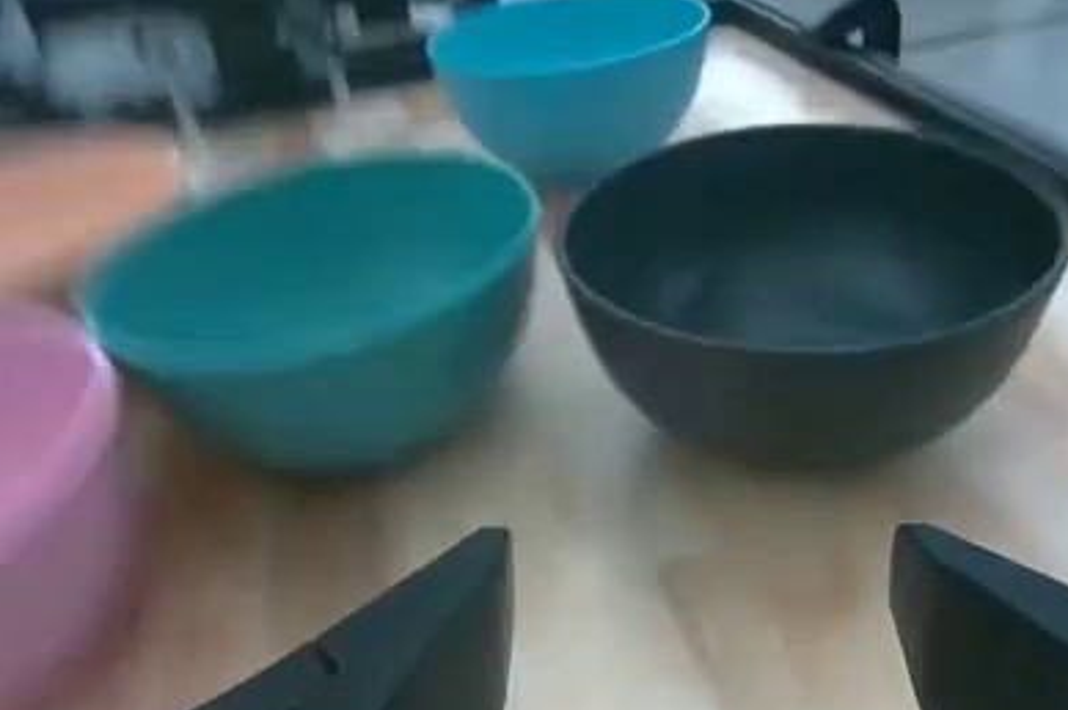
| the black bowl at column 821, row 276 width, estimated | 12.3 cm. |
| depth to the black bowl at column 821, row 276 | 33.2 cm. |
